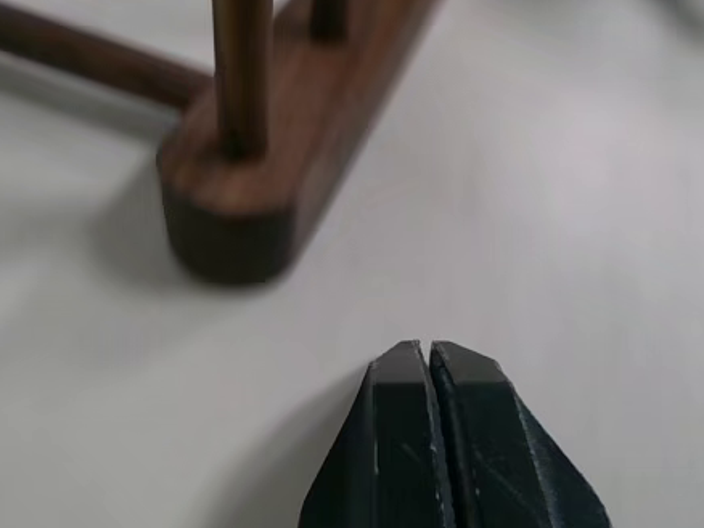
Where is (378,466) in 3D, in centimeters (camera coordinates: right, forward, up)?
(0.3, 6.4, -2.1)

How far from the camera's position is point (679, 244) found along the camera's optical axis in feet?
0.453

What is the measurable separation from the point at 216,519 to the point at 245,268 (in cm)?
4.1

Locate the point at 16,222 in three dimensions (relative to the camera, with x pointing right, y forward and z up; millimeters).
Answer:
(-57, 110, 7)

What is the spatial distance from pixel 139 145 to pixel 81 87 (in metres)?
0.020

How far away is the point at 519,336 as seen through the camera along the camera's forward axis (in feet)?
0.376

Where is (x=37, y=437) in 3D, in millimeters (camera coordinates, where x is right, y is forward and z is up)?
(-45, 89, -25)

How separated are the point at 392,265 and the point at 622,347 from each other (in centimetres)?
4.6

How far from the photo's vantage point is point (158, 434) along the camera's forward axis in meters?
0.092

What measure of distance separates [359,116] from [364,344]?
4.7 centimetres

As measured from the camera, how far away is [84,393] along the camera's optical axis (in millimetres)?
94

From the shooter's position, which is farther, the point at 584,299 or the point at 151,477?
the point at 584,299

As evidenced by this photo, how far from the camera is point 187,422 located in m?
0.094

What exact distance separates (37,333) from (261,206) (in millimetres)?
40

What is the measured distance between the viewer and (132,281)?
0.352 ft

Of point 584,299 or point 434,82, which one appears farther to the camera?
point 434,82

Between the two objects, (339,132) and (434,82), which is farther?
(434,82)

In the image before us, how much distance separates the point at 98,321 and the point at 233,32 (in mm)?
49

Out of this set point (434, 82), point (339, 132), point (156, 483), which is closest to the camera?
point (156, 483)

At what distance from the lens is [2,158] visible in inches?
4.64

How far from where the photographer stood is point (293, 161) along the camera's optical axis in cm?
10.6

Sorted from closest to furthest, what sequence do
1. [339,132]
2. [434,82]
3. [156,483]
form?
[156,483]
[339,132]
[434,82]

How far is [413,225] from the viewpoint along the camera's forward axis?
0.129m
